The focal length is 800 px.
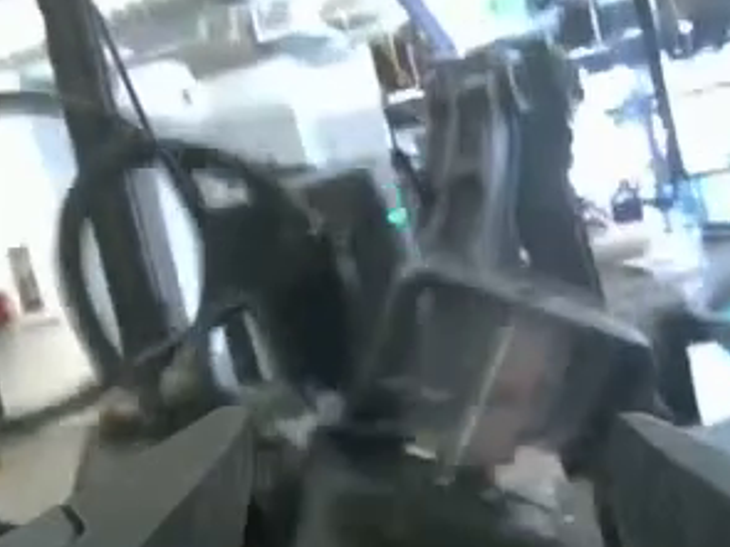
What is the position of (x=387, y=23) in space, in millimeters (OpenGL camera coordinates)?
(121, 1366, -4443)

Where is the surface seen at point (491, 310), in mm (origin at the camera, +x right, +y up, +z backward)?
(25, -7, -158)

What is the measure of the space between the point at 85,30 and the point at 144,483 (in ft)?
2.156

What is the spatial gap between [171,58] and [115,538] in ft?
15.582

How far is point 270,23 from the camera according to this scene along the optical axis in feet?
14.649

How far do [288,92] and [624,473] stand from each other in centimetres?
459.2

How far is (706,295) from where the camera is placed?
501 millimetres

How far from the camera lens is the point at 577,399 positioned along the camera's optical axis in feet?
0.551

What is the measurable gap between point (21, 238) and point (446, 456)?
227.21 inches

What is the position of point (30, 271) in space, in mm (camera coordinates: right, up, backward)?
(-2281, 13, -5473)

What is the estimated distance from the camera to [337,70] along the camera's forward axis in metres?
4.508

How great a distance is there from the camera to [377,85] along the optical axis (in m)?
4.510

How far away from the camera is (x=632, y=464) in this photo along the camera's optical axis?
0.098 meters

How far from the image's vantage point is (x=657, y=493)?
9.1 centimetres

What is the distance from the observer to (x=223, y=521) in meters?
0.091

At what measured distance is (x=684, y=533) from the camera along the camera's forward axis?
0.277 feet

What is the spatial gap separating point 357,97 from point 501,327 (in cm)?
448.4
